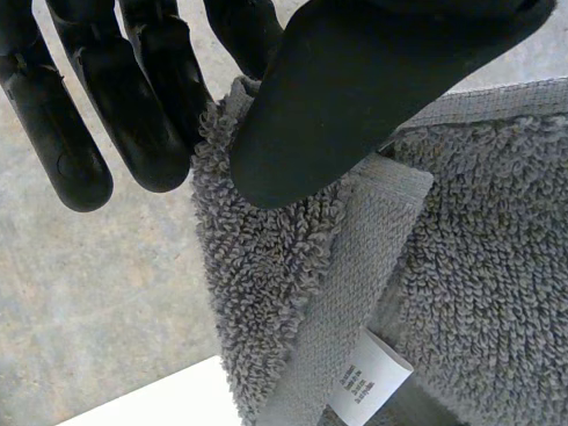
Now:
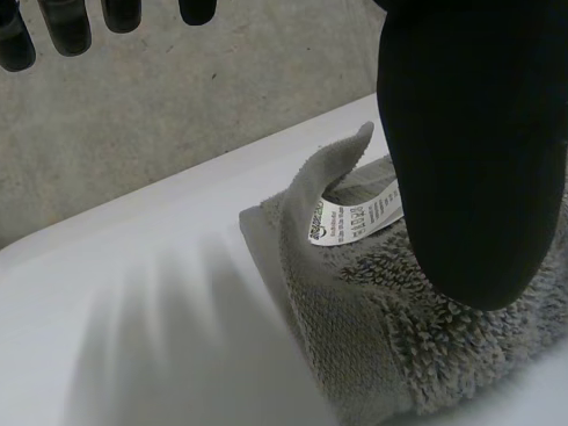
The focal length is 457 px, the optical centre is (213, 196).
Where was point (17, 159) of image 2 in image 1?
[36, 358]
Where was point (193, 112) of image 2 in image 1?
[198, 311]
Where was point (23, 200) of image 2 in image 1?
[38, 397]
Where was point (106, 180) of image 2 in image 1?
[116, 377]
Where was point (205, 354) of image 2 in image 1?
out of view
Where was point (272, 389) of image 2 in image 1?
out of view
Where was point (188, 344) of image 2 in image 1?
out of view
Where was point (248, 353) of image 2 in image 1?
out of view
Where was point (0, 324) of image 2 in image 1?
out of view
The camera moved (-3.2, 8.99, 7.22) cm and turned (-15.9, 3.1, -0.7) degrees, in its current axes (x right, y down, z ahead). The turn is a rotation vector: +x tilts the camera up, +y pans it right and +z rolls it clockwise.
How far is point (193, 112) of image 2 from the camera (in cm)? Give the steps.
Same point in image 1: (198, 311)
Lens distortion: small
Corrected for the turn = (198, 311) rotated by (15.9, -3.1, 0.7) degrees = (173, 182)
Shift in y = 182 - 112 = 70 px
Pixels from centre = 182 - 196 = -14 px
Depth = (focal length * move down - pixels from centre * move ahead) / shift = (457 * 8.99 - (-14) * 7.22) / 70 = (4108.43 - (-101.08)) / 70 = 4209.51 / 70 = 60.1 cm
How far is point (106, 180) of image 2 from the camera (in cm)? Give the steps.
Same point in image 1: (116, 377)
Lens distortion: small
Corrected for the turn = (116, 377) rotated by (15.9, -3.1, 0.7) degrees = (96, 242)
Shift in y = 242 - 180 = 62 px
Pixels from centre = 242 - 196 = 46 px
Depth = (focal length * move down - pixels from centre * move ahead) / shift = (457 * 8.99 - 46 * 7.22) / 62 = (4108.43 - 332.12) / 62 = 3776.31 / 62 = 60.9 cm
